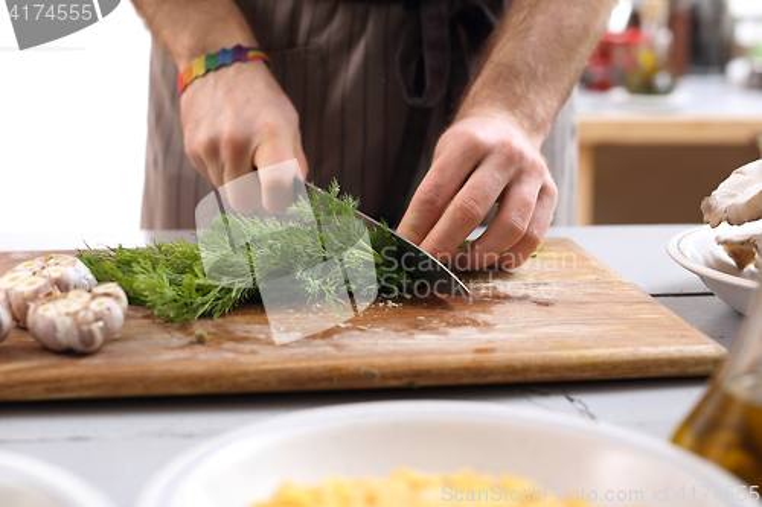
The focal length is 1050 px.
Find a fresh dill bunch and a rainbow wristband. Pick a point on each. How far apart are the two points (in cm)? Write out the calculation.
Fresh dill bunch: at (258, 261), depth: about 69.8 cm
Rainbow wristband: at (218, 63), depth: about 83.7 cm
Gap in the image plane: about 16.5 cm
Depth gap = 83.7 - 69.8 = 13.9 cm
Distance = sqrt(gap in the image plane^2 + depth gap^2) = sqrt(16.5^2 + 13.9^2) = 21.6 cm
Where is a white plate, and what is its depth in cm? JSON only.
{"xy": [435, 451], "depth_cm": 47.9}
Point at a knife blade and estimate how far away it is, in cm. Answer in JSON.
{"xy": [418, 259], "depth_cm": 70.5}
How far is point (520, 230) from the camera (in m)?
0.734
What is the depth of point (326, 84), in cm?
97.7
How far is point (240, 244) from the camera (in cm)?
71.4
